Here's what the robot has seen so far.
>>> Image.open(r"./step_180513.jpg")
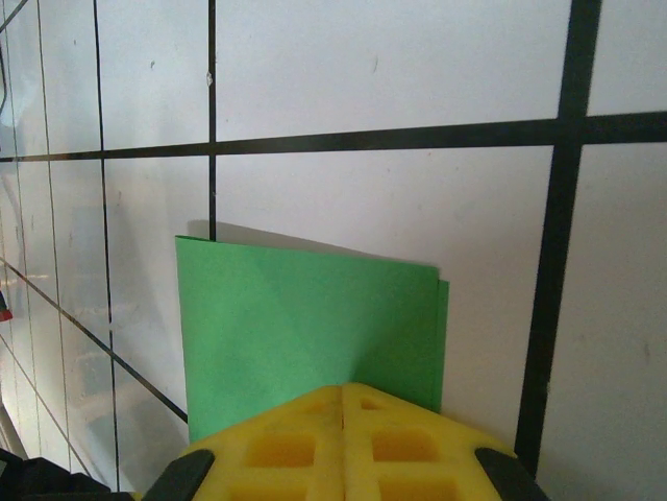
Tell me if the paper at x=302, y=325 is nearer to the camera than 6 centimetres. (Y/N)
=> N
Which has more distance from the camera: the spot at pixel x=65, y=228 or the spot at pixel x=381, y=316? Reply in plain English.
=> The spot at pixel x=65, y=228 lies farther out.
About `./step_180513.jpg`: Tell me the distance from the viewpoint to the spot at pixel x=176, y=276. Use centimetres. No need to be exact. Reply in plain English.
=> I'd say 15 centimetres.
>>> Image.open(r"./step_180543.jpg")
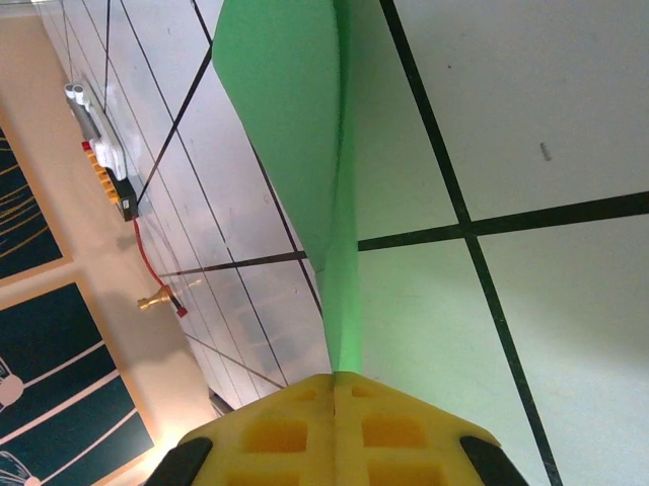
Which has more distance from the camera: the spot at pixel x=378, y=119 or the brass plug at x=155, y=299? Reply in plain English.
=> The brass plug at x=155, y=299.
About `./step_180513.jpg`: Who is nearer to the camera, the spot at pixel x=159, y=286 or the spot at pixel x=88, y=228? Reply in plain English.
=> The spot at pixel x=159, y=286, by the look of it.
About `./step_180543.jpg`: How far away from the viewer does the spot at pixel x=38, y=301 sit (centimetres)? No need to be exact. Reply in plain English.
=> About 61 centimetres.
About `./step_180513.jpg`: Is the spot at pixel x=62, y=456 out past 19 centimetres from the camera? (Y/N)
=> Y
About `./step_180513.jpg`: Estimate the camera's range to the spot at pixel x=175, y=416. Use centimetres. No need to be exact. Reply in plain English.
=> The depth is 16 centimetres.
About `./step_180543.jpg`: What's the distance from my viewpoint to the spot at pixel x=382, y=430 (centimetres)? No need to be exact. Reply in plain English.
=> Maybe 7 centimetres.
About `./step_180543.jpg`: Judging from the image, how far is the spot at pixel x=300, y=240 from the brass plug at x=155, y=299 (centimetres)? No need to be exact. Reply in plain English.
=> The distance is about 47 centimetres.
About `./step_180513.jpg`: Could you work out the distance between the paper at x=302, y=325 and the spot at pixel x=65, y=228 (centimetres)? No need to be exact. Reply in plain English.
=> Roughly 22 centimetres.
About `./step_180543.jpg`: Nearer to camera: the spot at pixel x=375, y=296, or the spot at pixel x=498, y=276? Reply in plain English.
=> The spot at pixel x=498, y=276 is closest.
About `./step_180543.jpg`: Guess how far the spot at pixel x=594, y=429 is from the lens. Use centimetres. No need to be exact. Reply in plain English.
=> Looks like 9 centimetres.
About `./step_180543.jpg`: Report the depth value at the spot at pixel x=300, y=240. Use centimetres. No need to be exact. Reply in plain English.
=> 18 centimetres from the camera.
